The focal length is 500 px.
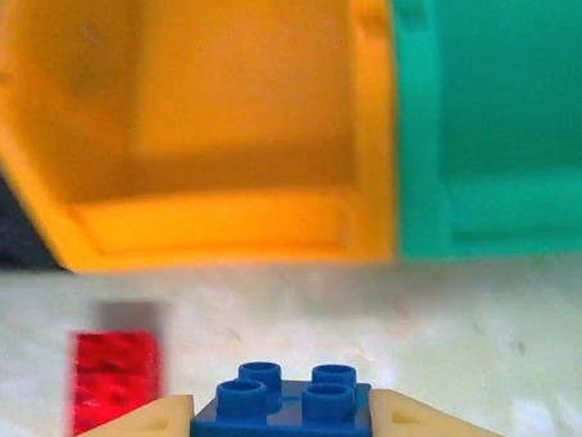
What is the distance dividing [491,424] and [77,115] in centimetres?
18.5

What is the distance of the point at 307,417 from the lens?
0.076 meters

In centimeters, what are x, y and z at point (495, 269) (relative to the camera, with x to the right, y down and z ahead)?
(7.6, 1.9, 18.7)

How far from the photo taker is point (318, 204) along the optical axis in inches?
6.18

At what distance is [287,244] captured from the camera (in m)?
0.167

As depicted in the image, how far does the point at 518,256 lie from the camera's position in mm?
187

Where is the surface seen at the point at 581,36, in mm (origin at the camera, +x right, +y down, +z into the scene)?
(111, -70, 195)

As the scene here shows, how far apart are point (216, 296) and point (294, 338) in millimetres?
37

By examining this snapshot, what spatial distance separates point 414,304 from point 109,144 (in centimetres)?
13.6

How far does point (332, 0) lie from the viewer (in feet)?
0.708

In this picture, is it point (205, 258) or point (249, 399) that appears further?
point (205, 258)

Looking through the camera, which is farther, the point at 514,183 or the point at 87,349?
the point at 87,349

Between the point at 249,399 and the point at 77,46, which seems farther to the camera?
the point at 77,46

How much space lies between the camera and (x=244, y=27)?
0.221 metres

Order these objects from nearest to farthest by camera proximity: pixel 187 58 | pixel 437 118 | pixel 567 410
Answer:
1. pixel 437 118
2. pixel 567 410
3. pixel 187 58

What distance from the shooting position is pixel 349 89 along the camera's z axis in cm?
20.7

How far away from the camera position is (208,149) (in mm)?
213

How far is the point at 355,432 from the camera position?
0.073 meters

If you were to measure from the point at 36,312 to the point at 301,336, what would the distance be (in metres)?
0.120

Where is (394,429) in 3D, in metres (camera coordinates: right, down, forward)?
(0.015, 0.032, 0.074)

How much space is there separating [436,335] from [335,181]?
70 millimetres

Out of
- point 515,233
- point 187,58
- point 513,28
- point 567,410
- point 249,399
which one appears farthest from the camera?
point 187,58

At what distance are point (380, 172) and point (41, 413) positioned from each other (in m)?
0.177
